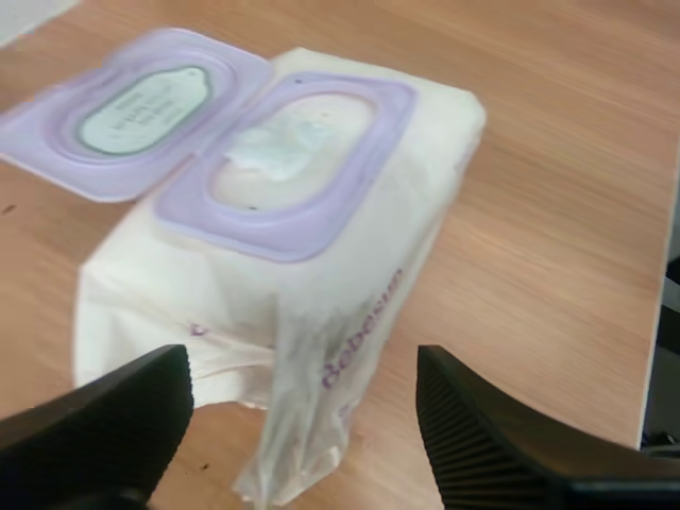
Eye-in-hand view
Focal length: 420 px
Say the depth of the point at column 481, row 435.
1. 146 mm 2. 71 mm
2. 71 mm
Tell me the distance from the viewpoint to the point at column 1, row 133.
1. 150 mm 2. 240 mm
1. 150 mm
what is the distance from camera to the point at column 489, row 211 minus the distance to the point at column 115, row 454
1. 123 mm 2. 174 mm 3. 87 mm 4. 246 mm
2. 174 mm
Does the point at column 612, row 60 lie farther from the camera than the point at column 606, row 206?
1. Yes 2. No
1. Yes
